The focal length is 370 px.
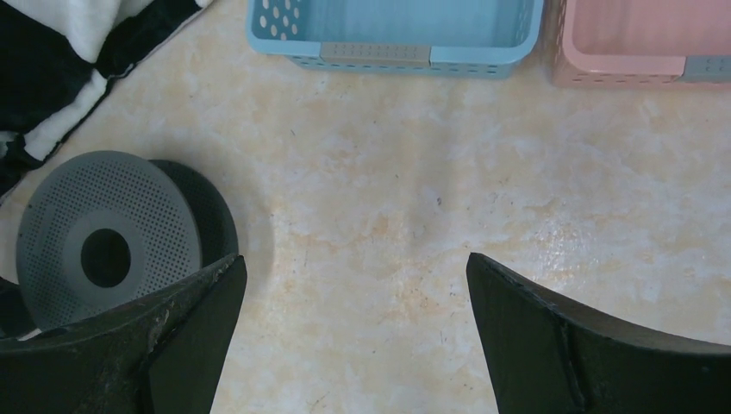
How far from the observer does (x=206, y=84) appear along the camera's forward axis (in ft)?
1.291

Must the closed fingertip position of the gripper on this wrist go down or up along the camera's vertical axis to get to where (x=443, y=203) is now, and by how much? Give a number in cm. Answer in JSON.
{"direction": "up", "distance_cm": 2.5}

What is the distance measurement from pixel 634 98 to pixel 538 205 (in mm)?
109

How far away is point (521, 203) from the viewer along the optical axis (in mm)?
313

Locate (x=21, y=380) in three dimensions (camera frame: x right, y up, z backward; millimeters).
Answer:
(-48, -24, -51)

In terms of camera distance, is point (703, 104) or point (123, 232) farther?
point (123, 232)

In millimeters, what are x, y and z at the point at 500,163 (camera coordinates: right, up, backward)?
(115, 39, -317)

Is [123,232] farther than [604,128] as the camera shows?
Yes

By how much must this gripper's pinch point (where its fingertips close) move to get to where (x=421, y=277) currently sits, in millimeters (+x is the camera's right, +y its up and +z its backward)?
(54, -41, -188)

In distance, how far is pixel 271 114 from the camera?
14.72 inches

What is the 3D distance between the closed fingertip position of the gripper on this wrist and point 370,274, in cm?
20.5

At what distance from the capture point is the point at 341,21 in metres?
0.347

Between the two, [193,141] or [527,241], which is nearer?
[527,241]

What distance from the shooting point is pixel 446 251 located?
331mm

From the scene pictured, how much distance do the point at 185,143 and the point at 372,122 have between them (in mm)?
210

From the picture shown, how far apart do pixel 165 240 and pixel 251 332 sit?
0.424 feet

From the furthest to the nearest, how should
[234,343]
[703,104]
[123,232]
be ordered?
[234,343], [123,232], [703,104]

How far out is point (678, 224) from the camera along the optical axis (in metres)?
0.283

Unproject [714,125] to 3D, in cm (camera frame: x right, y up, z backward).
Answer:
(26.1, 6.3, -27.6)

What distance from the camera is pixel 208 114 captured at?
1.291ft

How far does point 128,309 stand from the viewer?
8.9 centimetres

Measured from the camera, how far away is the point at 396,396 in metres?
0.345

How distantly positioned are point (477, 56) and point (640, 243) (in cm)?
19.8

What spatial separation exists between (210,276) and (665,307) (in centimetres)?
33.4

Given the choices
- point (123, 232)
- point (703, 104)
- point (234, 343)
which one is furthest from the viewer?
point (234, 343)

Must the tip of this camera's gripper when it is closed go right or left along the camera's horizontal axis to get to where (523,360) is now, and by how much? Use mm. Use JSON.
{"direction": "right", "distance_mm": 46}

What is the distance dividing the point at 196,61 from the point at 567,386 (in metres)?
0.436
